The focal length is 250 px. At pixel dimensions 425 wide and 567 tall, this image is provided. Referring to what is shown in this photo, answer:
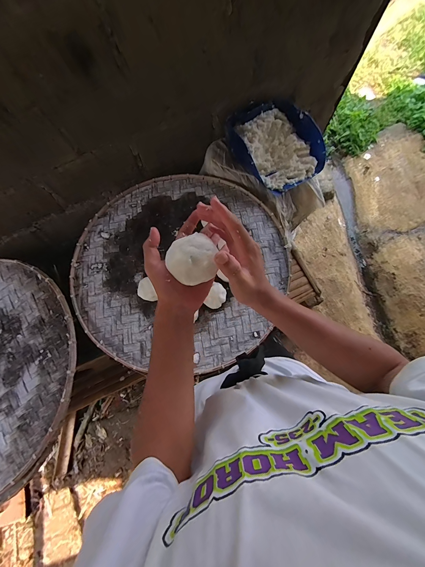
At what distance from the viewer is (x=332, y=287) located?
142.8cm

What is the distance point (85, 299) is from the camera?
30.74 inches

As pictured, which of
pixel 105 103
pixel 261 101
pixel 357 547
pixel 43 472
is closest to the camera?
pixel 357 547

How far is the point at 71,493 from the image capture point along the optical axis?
1.147 meters

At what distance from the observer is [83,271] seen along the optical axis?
0.812m

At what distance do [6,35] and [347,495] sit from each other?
880 millimetres

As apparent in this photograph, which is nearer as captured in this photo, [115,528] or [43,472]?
[115,528]

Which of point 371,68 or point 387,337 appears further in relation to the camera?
point 371,68

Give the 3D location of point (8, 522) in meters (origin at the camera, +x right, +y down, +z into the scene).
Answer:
(-0.910, 1.065, 1.099)

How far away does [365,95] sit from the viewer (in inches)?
70.28

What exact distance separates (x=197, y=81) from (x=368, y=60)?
2.066 meters

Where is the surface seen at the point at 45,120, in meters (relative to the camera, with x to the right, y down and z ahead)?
(-0.440, -0.431, 0.649)

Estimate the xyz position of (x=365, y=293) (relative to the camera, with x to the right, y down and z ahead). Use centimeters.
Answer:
(91.4, 5.8, 147.3)

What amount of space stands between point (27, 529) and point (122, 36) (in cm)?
185.0

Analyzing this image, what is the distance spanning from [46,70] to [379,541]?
907 mm

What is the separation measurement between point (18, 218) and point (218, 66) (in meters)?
0.815

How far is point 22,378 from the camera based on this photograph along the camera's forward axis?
2.338ft

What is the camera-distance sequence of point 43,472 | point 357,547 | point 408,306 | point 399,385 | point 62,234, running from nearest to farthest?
point 357,547 → point 399,385 → point 62,234 → point 43,472 → point 408,306

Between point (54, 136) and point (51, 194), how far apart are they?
21.4 centimetres

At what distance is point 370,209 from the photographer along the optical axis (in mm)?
1578

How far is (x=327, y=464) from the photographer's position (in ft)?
0.623

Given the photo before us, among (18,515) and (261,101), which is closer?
(261,101)

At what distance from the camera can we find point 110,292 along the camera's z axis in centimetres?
79.3
